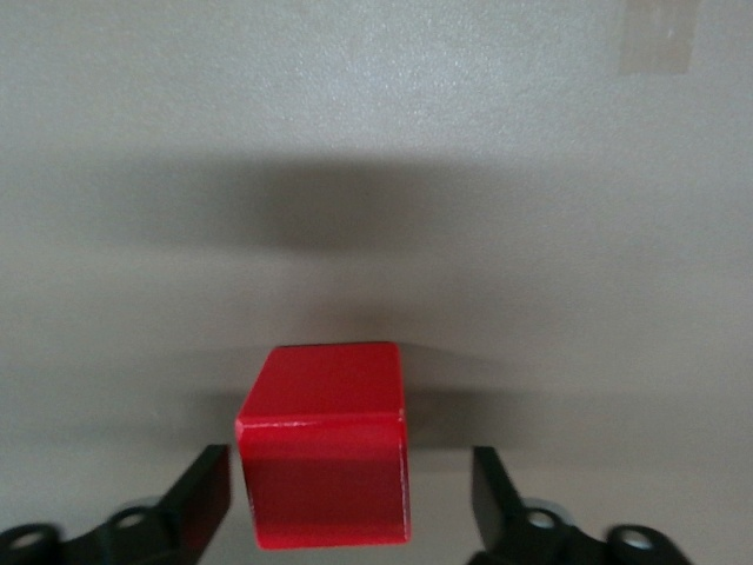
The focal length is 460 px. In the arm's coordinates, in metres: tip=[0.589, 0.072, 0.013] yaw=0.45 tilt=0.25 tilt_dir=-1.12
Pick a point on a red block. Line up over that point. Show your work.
Red block: pixel (326, 463)
Going straight down, the gripper lands at: (351, 460)
Gap right in the picture ≈ -0.005 m
Gap up in the picture ≈ 0.020 m
Picture right, in the arm's axes = (cos(yaw), sin(yaw)) = (cos(0.45), sin(0.45)) = (0.900, 0.435)
Picture up, in the arm's axes = (-sin(yaw), cos(yaw)) = (-0.435, 0.900)
Move = gap right * picture right + gap up * picture up = -0.005 * (0.900, 0.435) + 0.020 * (-0.435, 0.900) = (-0.013, 0.016) m
Target = tip + move = (0.589, 0.072) + (-0.013, 0.016) = (0.576, 0.088) m
Distance to move = sqrt((-0.013)^2 + 0.016^2) = 0.021 m
Lined up already (within 0.02 m)? 0.021 >= 0.02, so no
